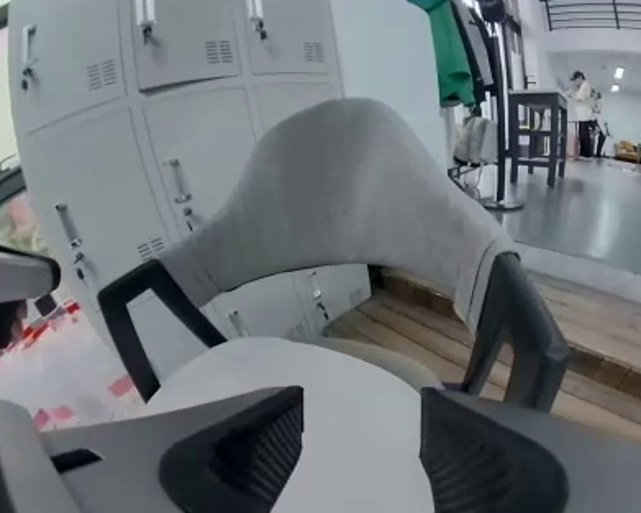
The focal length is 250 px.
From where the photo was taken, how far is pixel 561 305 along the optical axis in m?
0.579

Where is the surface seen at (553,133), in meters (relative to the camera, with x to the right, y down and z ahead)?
(1.743, -0.993, 1.307)

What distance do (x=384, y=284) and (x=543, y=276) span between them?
2.197 ft

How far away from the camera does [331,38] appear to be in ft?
2.233

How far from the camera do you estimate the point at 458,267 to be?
0.244 m

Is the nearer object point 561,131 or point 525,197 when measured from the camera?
point 525,197

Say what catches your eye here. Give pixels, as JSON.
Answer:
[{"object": "cushion", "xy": [307, 435]}]

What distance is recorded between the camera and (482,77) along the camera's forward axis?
1126 mm

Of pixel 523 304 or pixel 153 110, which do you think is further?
pixel 153 110

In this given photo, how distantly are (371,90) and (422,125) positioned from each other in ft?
0.946

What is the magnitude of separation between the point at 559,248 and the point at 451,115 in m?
1.526

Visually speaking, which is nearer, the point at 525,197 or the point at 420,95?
the point at 420,95

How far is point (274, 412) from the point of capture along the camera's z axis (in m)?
0.075

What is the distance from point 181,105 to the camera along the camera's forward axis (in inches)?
21.40

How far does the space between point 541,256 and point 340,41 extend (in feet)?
3.555

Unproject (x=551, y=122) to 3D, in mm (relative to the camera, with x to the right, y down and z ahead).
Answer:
(1721, -1081, 1288)

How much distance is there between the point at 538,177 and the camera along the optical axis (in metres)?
1.764

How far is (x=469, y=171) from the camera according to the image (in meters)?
1.893
